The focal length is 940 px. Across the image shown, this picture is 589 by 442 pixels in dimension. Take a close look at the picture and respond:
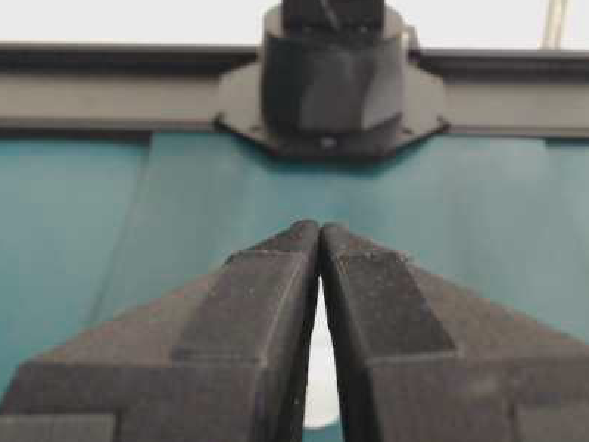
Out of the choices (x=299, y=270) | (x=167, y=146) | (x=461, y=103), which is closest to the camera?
(x=299, y=270)

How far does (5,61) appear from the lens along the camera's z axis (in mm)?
834

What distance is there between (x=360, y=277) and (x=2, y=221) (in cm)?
53.3

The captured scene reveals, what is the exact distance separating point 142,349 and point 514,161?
2.002ft

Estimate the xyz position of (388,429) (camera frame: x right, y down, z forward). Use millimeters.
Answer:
(9, 20, 90)

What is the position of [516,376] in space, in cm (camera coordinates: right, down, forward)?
(2.2, 1.5, 9.2)

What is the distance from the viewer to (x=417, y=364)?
0.095m

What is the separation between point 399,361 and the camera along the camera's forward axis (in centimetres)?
9.6

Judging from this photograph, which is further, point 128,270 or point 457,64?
point 457,64

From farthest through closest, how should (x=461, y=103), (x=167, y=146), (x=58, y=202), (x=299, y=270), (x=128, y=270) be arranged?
(x=461, y=103) > (x=167, y=146) > (x=58, y=202) > (x=128, y=270) > (x=299, y=270)

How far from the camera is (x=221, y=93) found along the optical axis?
0.755 metres

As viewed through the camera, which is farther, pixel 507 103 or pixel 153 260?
pixel 507 103

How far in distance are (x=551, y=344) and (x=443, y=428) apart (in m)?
0.018

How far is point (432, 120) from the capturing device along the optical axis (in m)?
0.714

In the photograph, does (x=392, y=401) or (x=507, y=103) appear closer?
(x=392, y=401)

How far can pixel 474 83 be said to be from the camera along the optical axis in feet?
2.677

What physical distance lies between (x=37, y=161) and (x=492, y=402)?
0.636 meters

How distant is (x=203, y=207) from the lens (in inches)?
24.69

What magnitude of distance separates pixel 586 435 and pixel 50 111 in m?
0.722

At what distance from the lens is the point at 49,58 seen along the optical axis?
831mm

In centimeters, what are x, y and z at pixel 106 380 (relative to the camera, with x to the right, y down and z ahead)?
(-1.8, 1.6, 9.3)

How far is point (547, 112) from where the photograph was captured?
2.512 feet

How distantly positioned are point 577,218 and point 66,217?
0.339 m
